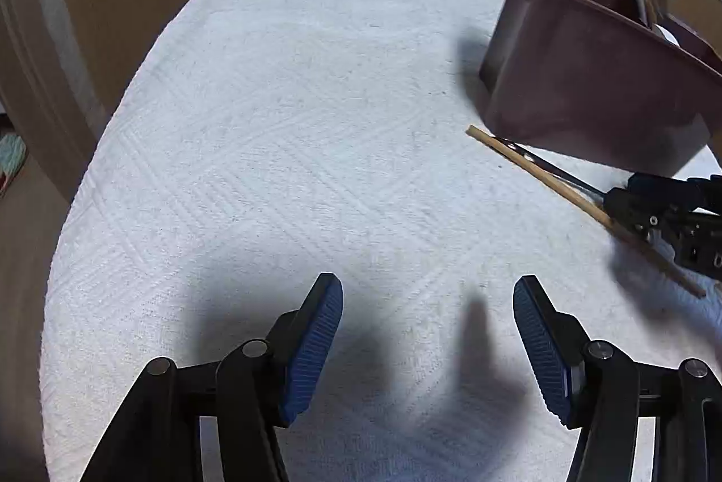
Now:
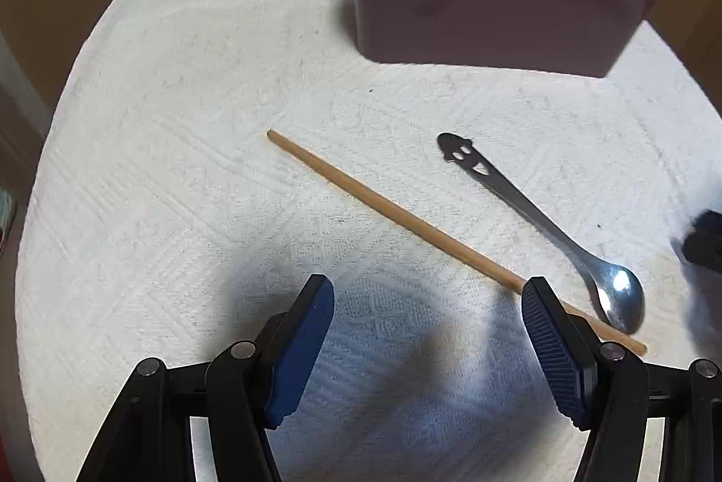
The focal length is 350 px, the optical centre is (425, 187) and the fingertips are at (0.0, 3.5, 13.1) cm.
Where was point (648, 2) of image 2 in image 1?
[712, 133]
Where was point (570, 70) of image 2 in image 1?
[644, 172]
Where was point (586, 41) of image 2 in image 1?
[662, 153]
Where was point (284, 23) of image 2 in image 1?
[409, 73]
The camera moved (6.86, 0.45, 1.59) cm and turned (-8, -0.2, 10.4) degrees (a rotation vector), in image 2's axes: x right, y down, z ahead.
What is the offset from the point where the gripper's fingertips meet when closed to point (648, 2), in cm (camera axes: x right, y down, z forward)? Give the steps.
Same point in image 1: (712, 133)
Lens distortion: too large to triangulate
Estimated depth ~ 15.9 cm
Right of the camera ~ 13.6 cm
Down from the camera ~ -11.3 cm
From the fingertips = (right, down, depth) - fingertips = (13.6, -11.3, 15.9) - (0.0, 3.5, 13.1) = (13.6, -14.8, 2.8) cm
Would the fingertips close on that exact spot? no
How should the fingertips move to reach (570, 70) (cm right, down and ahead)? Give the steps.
Same point in image 1: (644, 172)
Lens distortion: too large to triangulate
Estimated depth ~ 21.1 cm
Right of the camera ~ 9.7 cm
Down from the camera ~ -7.9 cm
From the fingertips = (right, down, depth) - fingertips = (9.7, -7.9, 21.1) - (0.0, 3.5, 13.1) = (9.7, -11.4, 8.0) cm
Would the fingertips close on that exact spot? no
